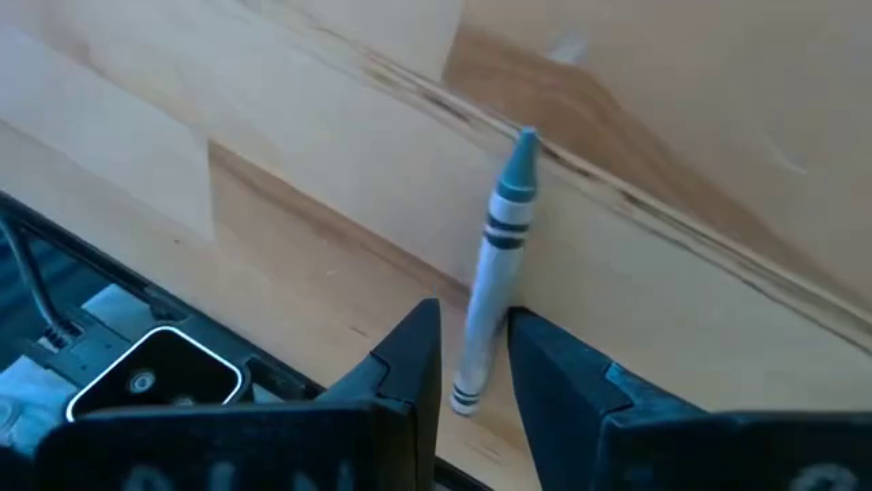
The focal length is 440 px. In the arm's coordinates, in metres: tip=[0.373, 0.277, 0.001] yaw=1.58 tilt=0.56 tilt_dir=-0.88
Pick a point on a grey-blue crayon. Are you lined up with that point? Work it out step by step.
Grey-blue crayon: at (500, 225)
Going straight down, the gripper lands at: (487, 320)
Error right in the picture ~ 0.001 m
Error up in the picture ~ 0.031 m
Picture right, in the arm's axes = (cos(yaw), sin(yaw)) = (cos(1.58), sin(1.58)) = (-0.009, 1.000)
Picture up, in the arm's axes = (-sin(yaw), cos(yaw)) = (-1.000, -0.009)
Move = error right * picture right + error up * picture up = 0.001 * (-0.009, 1.000) + 0.031 * (-1.000, -0.009) = (-0.031, 0.001) m
New position = tip + move = (0.373, 0.277) + (-0.031, 0.001) = (0.342, 0.278) m
Length of the move = sqrt((-0.031)**2 + 0.001**2) = 0.031 m
Lined up (within 0.02 m)? 0.031 >= 0.02, so no
